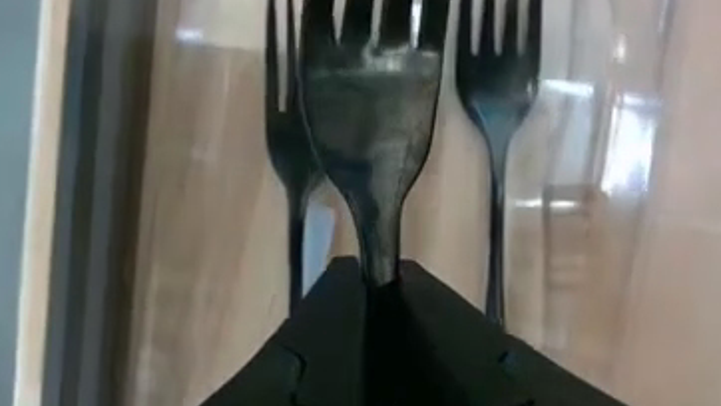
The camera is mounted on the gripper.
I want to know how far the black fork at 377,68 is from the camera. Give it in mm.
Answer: 93 mm
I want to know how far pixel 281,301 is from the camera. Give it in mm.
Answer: 203 mm
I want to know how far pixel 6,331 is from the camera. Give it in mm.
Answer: 212 mm
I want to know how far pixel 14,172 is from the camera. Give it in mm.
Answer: 205 mm
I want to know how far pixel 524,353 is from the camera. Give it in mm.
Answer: 74 mm
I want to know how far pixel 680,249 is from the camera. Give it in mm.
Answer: 191 mm
